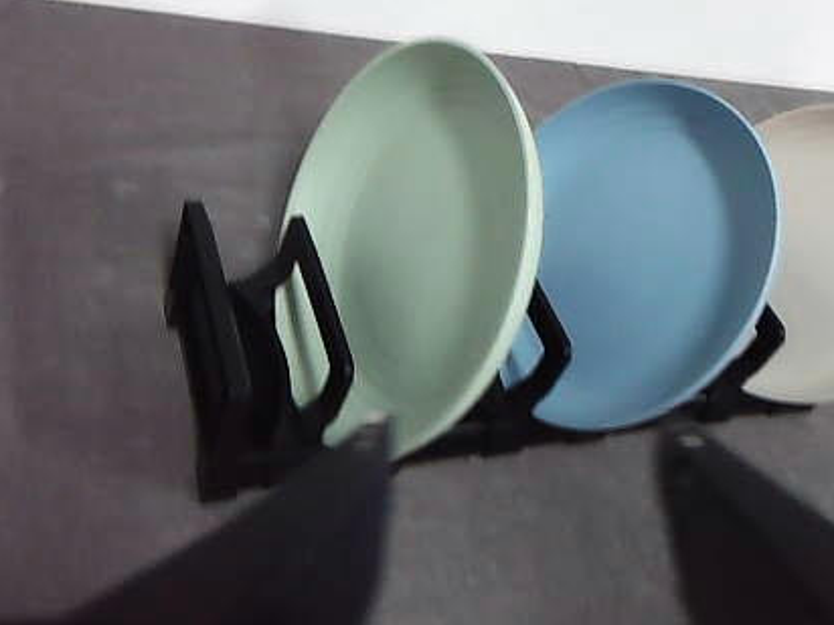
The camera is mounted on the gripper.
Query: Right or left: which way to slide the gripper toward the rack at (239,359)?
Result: left
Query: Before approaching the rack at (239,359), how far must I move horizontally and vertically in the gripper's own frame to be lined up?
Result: left 12.4 centimeters; down 10.8 centimeters
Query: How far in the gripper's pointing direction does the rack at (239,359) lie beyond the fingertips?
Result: 24.1 centimeters
